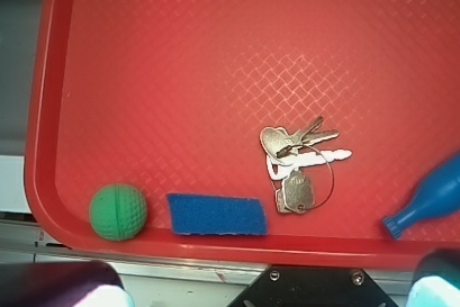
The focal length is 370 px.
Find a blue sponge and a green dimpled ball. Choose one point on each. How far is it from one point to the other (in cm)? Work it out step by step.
Blue sponge: at (216, 214), depth ~ 27.1 cm
Green dimpled ball: at (118, 213), depth ~ 25.9 cm
Difference in the image plane ~ 6.8 cm
Depth difference = 27.1 - 25.9 = 1.2 cm
Total distance = sqrt(difference in the image plane**2 + depth difference**2) = sqrt(6.8**2 + 1.2**2) = 6.9 cm
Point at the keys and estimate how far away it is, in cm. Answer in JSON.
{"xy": [299, 162], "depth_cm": 28.2}
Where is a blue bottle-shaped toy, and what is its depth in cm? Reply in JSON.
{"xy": [457, 182], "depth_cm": 25.9}
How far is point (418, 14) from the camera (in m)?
0.294
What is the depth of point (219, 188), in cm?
28.6
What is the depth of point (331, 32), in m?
0.294
